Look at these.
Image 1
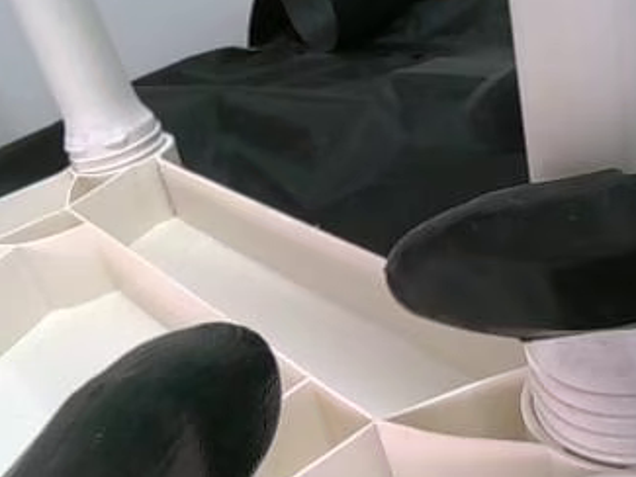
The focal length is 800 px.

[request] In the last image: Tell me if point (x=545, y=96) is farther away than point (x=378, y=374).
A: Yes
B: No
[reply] B
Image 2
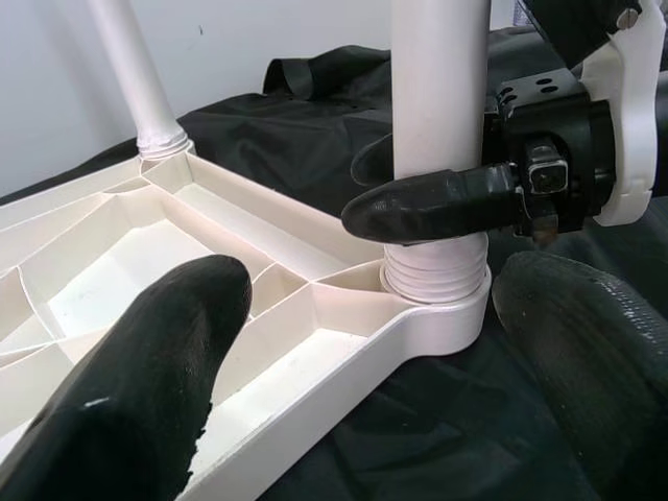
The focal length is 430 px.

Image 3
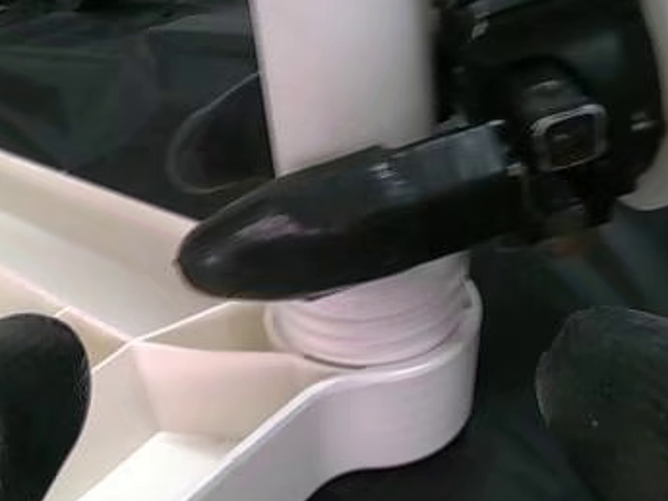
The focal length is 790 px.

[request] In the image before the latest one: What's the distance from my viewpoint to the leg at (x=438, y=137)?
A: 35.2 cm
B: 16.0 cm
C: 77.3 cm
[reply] B
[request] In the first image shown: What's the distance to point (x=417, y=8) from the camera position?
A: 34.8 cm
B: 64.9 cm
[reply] B
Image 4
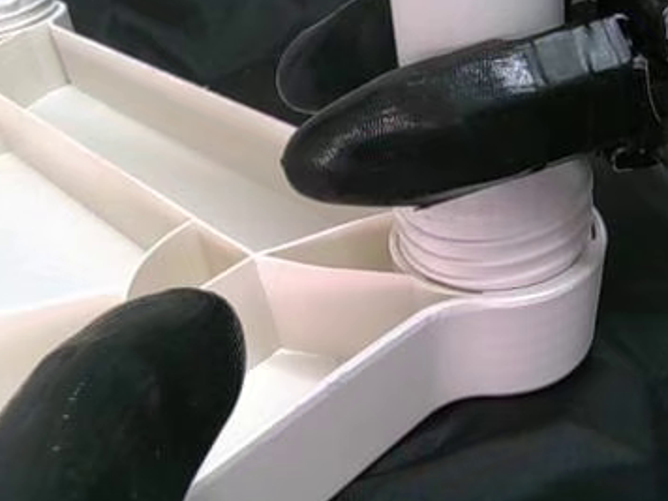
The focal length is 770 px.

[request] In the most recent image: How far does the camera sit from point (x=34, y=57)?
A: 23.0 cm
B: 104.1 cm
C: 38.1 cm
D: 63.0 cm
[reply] C
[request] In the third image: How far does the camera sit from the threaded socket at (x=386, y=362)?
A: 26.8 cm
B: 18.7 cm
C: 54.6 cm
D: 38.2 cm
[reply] B
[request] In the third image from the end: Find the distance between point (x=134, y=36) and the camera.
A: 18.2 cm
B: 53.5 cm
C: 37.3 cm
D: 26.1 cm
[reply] C
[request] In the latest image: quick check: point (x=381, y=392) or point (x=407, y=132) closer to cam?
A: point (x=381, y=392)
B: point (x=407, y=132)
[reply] B
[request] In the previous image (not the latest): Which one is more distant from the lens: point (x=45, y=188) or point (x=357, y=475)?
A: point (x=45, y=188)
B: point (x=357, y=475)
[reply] A
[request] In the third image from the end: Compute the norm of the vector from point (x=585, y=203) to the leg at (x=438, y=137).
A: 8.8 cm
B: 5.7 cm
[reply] B
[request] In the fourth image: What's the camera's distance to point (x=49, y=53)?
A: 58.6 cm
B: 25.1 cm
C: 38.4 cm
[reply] C
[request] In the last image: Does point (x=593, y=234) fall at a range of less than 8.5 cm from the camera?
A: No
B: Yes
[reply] A
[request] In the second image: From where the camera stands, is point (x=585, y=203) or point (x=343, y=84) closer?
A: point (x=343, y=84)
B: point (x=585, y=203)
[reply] B
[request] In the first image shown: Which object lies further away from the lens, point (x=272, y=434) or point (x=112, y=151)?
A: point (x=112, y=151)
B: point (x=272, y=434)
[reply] A
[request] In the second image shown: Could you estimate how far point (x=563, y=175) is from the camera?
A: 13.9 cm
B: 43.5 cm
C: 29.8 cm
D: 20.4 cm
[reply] A
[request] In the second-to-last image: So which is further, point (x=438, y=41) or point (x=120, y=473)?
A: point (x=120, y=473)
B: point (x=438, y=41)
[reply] A
